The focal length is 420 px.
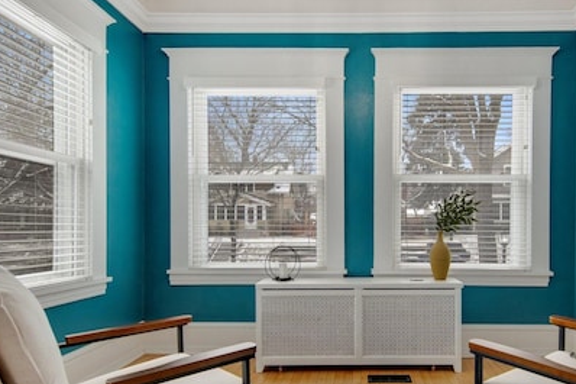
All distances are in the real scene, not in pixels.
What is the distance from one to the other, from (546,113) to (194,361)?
10.5 ft

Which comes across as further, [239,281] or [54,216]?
[239,281]

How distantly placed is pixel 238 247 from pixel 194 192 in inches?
22.9

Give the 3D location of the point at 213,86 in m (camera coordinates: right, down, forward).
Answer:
(-0.58, -0.85, 3.65)

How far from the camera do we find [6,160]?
2.51 meters

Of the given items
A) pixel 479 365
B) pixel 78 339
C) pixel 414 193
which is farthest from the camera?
pixel 414 193

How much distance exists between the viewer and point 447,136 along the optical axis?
11.0 feet

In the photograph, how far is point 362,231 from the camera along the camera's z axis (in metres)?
3.42

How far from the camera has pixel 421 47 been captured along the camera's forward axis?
340 centimetres

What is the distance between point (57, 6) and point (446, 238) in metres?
3.10

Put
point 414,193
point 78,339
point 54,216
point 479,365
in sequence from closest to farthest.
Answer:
point 479,365 < point 78,339 < point 54,216 < point 414,193

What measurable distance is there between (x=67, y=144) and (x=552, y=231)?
11.9ft

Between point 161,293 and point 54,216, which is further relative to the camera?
point 161,293

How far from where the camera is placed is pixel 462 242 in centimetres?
330

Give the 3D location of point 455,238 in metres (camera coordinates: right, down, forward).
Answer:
(1.40, 0.39, 3.31)

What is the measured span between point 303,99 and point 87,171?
168cm

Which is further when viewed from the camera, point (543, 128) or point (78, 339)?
point (543, 128)

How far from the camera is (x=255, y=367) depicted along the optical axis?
123 inches

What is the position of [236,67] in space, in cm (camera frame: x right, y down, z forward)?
(-39, -100, 362)

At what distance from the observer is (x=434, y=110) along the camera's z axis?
339cm

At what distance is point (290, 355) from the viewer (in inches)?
119

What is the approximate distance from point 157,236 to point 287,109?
1.52 metres

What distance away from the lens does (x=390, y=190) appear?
3371mm
